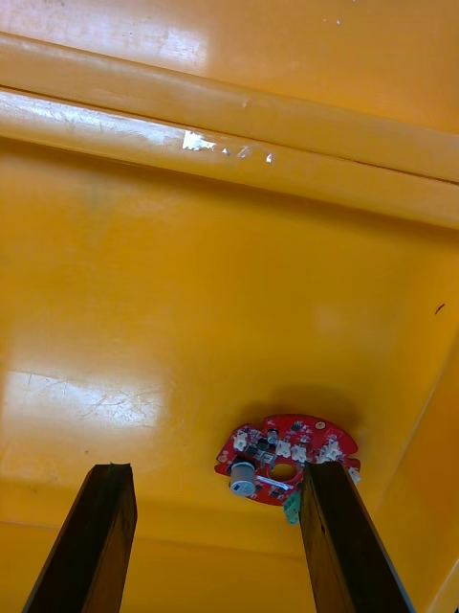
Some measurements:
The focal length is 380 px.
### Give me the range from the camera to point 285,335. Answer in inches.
Approximately 8.9 inches.

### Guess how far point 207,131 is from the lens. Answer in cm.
Approximately 12.7 centimetres.

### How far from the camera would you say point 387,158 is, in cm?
Approximately 13.1 centimetres.

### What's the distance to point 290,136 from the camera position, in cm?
Approximately 12.8 centimetres.

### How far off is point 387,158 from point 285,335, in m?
Approximately 0.120 metres.

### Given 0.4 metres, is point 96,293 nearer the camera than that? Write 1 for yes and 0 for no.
1

